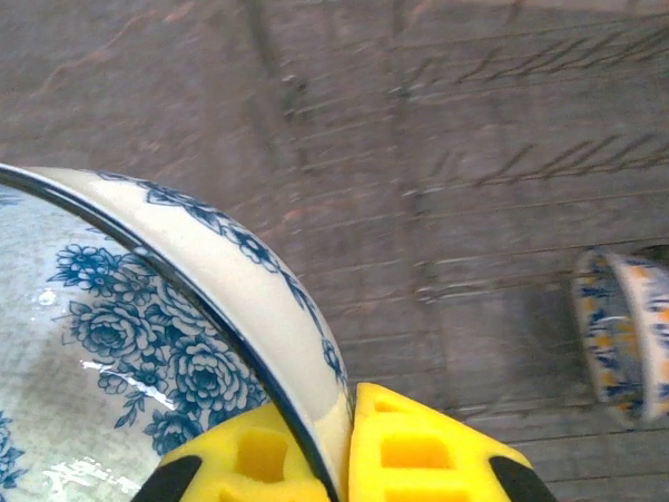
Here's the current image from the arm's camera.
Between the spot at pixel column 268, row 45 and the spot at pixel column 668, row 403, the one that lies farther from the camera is the spot at pixel column 268, row 45.
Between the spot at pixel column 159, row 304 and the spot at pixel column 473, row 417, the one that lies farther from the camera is the spot at pixel column 473, row 417.
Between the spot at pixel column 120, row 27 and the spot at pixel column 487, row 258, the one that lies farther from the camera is the spot at pixel column 120, row 27.
